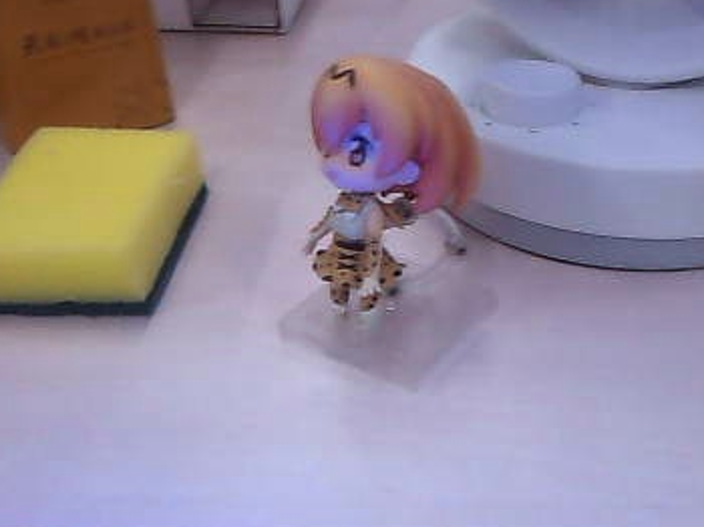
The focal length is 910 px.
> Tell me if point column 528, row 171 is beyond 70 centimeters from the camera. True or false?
false
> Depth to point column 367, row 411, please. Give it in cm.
Point column 367, row 411 sits about 30.4 centimeters away.
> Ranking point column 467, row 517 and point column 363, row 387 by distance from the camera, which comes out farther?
My answer is point column 363, row 387.
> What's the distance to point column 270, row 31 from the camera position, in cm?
The depth is 60.6 centimeters.
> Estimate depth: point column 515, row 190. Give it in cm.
Maybe 35.8 centimeters.
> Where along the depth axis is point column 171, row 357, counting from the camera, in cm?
The camera is 33.5 centimeters from point column 171, row 357.
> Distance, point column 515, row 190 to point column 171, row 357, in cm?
About 14.5 centimeters, straight-line.
